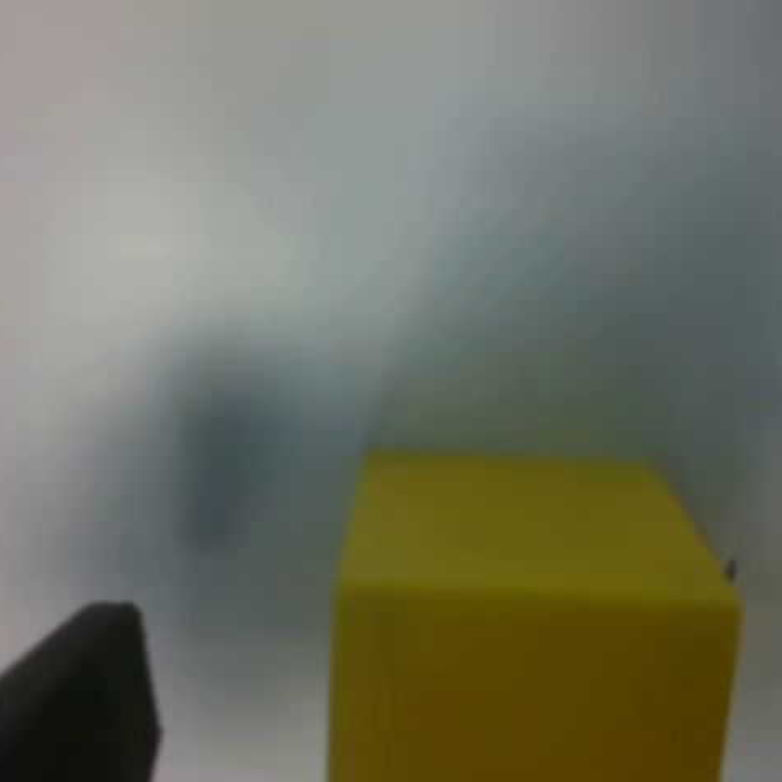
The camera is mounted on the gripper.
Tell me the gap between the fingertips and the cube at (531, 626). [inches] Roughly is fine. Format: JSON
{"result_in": 1}
